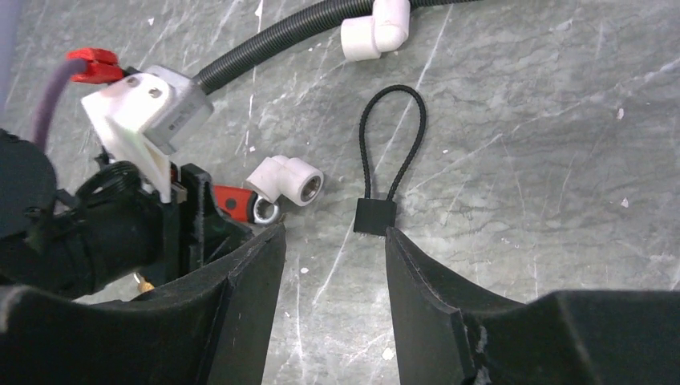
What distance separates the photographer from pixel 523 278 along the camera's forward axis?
0.27 meters

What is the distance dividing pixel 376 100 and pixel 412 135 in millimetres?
49

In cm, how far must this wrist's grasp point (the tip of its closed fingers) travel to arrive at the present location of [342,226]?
18.0

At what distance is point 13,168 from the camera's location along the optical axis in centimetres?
14.9

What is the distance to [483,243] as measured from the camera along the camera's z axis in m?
0.28

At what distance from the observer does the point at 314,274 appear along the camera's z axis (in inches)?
13.10

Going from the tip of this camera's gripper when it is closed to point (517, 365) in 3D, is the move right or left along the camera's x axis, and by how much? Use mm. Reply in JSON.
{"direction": "right", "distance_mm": 26}

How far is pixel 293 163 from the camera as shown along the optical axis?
31.9 cm

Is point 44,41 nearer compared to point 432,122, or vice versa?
point 432,122

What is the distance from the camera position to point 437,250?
29.4 cm

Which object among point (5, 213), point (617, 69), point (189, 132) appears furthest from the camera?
point (617, 69)

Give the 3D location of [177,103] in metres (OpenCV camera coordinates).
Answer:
(-0.093, -0.048, 0.190)

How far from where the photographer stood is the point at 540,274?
0.26 metres

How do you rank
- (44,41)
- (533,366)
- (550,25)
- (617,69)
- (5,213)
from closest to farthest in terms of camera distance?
(533,366), (5,213), (617,69), (550,25), (44,41)

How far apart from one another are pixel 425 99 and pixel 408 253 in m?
0.23

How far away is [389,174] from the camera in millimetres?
318

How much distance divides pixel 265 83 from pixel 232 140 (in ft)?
0.24

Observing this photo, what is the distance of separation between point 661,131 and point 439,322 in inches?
11.37

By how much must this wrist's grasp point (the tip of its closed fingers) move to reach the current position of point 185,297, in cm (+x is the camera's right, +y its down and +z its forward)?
(-2.8, 0.4, -7.7)

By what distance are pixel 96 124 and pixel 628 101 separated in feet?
1.18

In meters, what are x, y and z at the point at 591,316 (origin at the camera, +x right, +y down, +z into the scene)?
(0.023, 0.012, 0.032)

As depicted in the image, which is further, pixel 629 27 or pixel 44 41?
pixel 44 41

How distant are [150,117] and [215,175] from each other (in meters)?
0.21

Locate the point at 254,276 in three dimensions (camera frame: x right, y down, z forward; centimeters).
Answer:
(-2.7, 2.5, 10.3)

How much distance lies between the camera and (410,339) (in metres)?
0.09

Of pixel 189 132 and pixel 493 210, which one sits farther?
pixel 493 210

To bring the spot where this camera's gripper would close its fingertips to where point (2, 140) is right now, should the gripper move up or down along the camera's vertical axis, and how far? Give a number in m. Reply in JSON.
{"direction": "up", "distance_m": 0.040}
